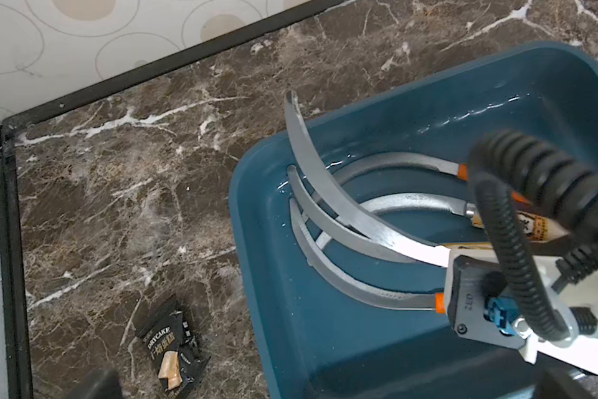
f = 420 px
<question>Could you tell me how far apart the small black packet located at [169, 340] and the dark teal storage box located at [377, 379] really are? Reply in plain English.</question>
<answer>It comes to 0.192 m.</answer>
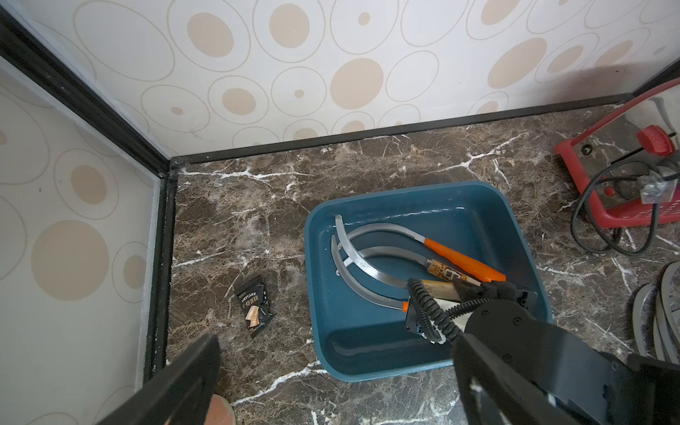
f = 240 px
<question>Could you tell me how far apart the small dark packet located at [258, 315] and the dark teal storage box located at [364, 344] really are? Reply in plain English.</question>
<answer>It comes to 0.176 m.</answer>
